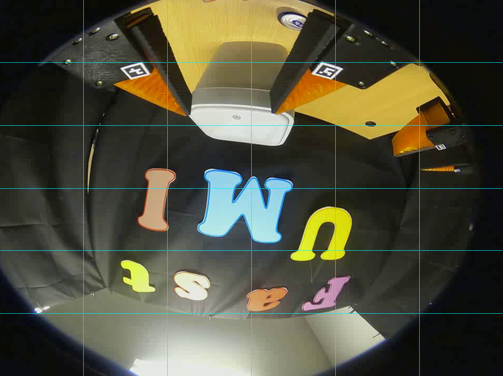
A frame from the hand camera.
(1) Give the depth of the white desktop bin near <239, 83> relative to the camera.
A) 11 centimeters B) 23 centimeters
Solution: B) 23 centimeters
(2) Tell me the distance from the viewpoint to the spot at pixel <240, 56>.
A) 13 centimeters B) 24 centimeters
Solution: B) 24 centimeters
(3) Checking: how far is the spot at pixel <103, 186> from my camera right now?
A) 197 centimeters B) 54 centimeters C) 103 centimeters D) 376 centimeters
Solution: B) 54 centimeters
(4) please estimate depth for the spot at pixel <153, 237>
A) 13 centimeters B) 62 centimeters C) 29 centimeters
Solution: B) 62 centimeters
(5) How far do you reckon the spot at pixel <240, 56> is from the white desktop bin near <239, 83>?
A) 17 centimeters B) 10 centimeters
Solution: B) 10 centimeters
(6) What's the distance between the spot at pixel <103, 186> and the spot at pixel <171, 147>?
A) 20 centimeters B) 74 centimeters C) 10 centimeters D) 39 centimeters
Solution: D) 39 centimeters
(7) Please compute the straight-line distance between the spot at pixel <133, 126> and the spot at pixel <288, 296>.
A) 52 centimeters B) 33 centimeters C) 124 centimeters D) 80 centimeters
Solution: C) 124 centimeters
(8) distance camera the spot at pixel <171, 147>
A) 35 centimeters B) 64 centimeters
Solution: B) 64 centimeters
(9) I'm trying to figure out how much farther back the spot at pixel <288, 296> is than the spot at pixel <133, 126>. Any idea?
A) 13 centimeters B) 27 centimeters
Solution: A) 13 centimeters
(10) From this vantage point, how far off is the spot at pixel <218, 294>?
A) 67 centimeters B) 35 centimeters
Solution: A) 67 centimeters
